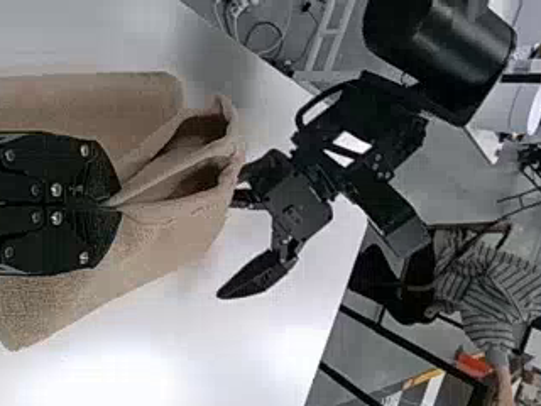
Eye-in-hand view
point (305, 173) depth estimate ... 13.6 in
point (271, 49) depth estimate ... 58.9 in
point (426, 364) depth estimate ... 166.7 in
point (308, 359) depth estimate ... 26.8 in
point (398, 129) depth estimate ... 13.0 in
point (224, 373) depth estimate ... 20.6 in
